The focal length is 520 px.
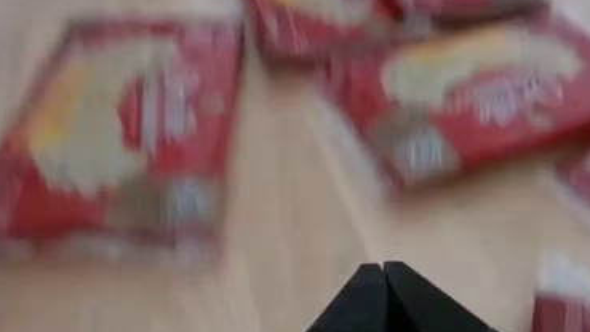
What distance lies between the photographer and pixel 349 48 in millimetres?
281

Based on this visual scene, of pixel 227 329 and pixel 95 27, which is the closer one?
pixel 227 329

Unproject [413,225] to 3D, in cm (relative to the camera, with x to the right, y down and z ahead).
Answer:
(5.0, 2.5, 21.2)

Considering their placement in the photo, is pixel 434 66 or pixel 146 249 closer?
pixel 146 249

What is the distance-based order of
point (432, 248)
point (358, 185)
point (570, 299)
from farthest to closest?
point (358, 185) > point (432, 248) > point (570, 299)

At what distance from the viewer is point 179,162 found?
22.4 cm

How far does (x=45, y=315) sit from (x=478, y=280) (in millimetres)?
160

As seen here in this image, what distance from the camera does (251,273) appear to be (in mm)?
197

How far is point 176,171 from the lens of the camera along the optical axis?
0.723ft

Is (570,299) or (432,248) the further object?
(432,248)

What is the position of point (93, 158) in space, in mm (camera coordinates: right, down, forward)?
(-85, -3, 226)

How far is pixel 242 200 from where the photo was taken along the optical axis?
8.80 inches

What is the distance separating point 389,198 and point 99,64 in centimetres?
16.4

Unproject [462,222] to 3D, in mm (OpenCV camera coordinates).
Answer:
(71, 24, 212)

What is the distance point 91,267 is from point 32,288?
2.1cm

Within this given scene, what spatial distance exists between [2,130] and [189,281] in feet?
0.438

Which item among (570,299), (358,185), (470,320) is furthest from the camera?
(358,185)

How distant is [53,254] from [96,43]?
13.1 centimetres

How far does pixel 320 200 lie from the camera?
0.731 ft

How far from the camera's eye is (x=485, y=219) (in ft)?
0.700

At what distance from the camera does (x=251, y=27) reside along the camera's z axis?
0.317 meters

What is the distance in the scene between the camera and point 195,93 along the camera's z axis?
0.849ft
